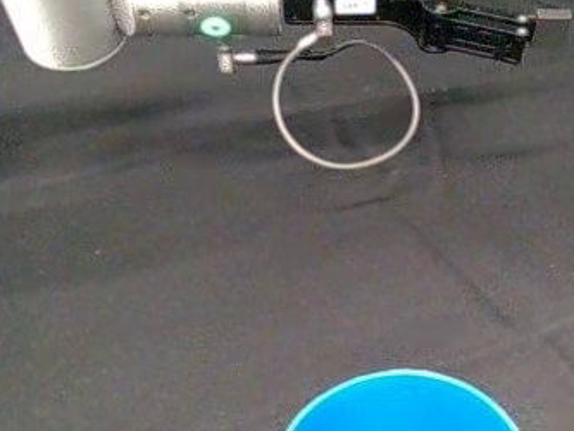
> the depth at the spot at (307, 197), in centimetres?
42.6 cm
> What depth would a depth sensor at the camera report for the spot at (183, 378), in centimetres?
30.3 cm
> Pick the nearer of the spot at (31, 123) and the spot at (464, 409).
the spot at (464, 409)
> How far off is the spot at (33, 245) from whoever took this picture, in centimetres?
41.5 cm
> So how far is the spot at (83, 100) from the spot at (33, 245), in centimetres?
21.2 cm
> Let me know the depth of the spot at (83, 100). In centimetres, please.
59.4 cm
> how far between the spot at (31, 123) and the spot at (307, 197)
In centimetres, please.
26.1 cm
